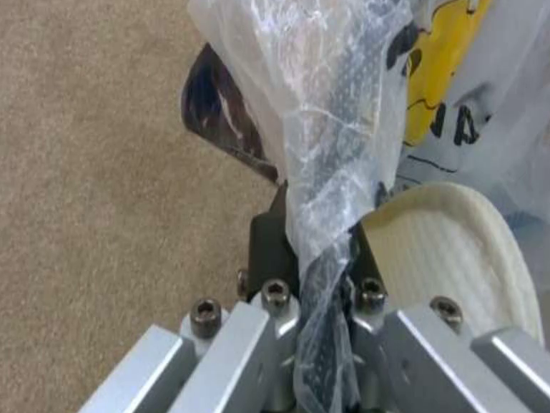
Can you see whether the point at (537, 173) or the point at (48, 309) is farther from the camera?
The point at (48, 309)
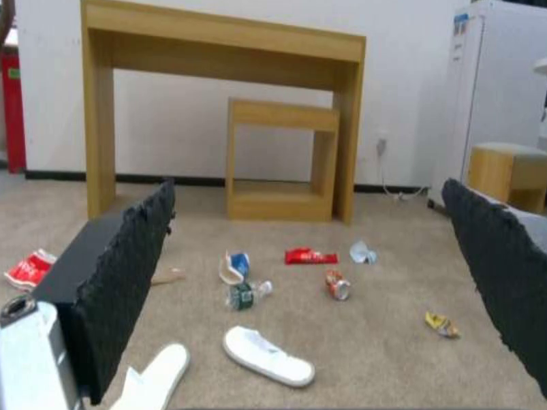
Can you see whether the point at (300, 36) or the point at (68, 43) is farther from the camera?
The point at (68, 43)
